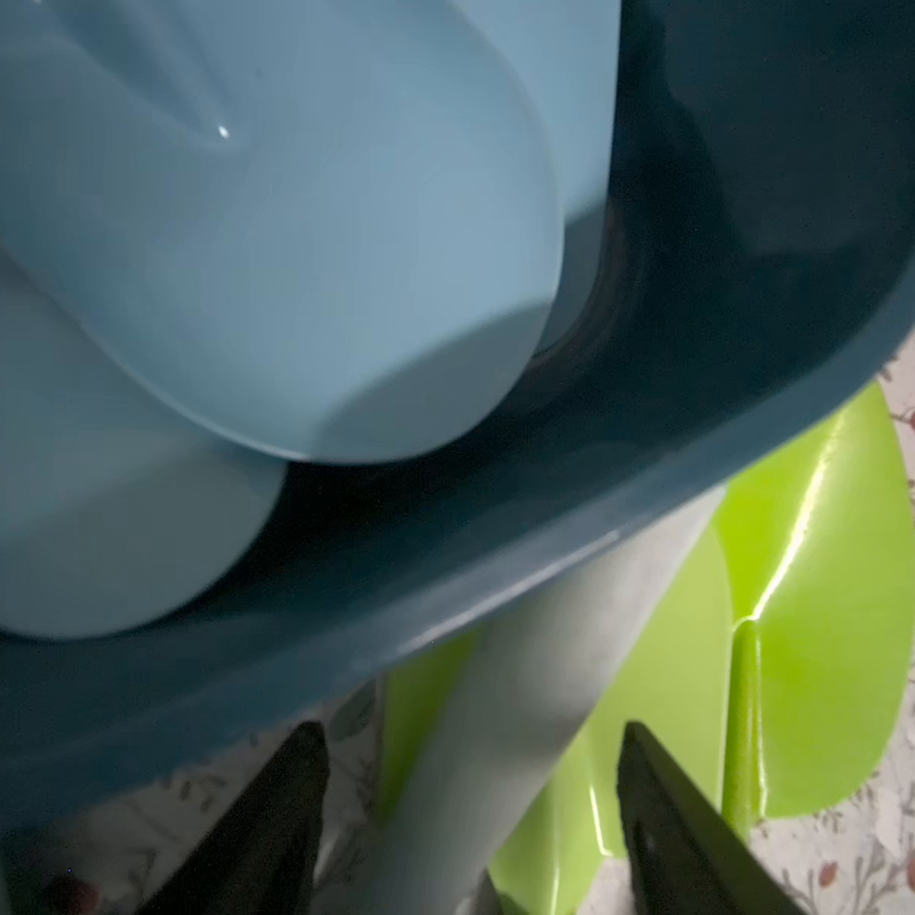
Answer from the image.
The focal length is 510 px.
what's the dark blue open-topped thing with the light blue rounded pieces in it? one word Bin
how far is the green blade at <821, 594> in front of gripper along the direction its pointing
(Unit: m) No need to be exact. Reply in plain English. The gripper's remaining advance to be level with the green blade at <821, 594> is 0.03 meters.
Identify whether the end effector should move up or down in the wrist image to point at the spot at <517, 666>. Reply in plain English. In the camera picture, the jaws need to travel toward the spot at <517, 666> by going up.
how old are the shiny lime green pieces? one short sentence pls Can't tell their age from the photo.
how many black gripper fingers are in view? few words Two fingers
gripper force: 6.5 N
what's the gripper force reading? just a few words 6.5 N
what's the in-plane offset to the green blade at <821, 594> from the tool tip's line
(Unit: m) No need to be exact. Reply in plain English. Aiming the tool tip at the green blade at <821, 594> without moving forward requires 0.09 meters right and 0.00 meters up.
